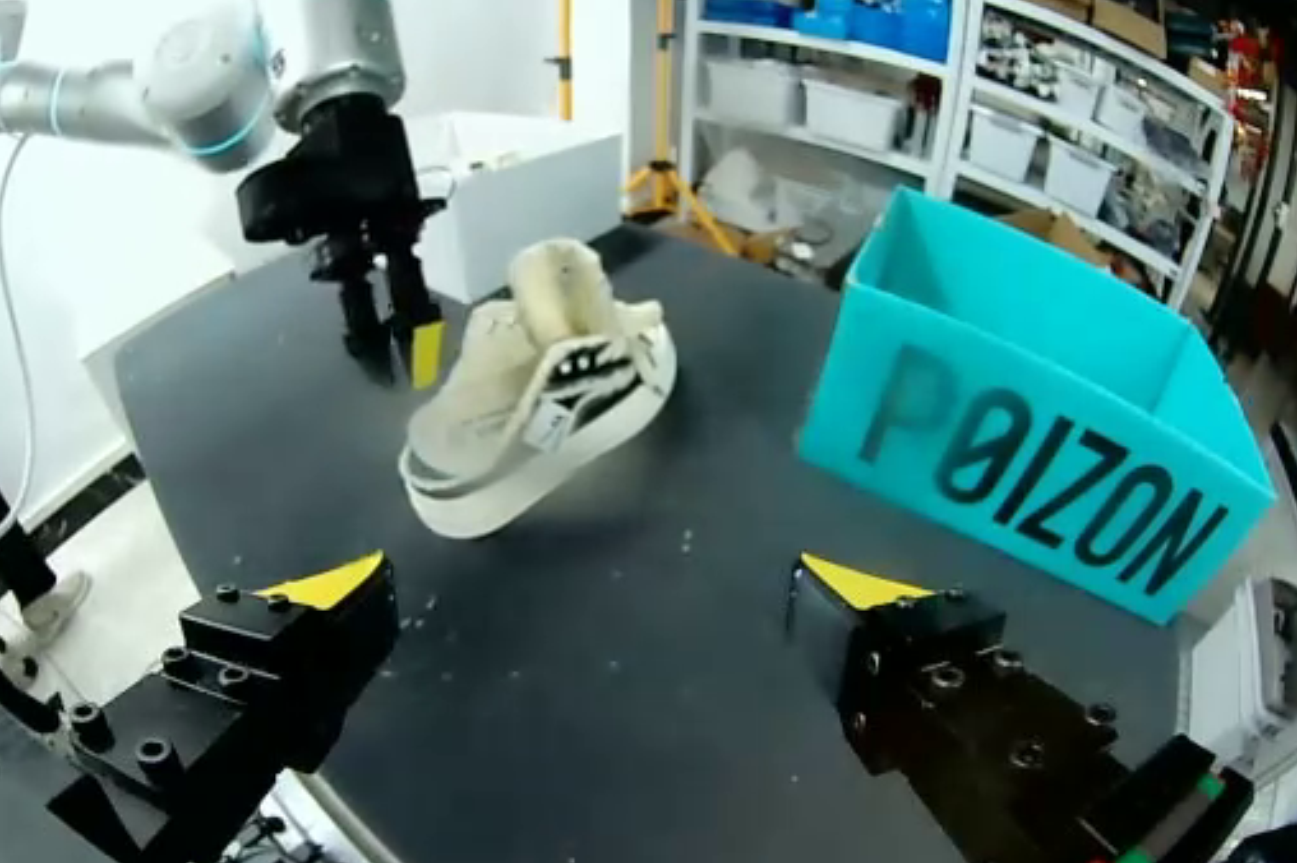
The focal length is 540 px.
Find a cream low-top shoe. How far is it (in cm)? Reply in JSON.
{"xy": [529, 402], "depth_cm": 34.3}
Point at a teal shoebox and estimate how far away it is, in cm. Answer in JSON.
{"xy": [1032, 437], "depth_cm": 26.2}
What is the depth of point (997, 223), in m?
0.432
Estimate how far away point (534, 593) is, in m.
0.312
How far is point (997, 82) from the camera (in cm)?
137.9
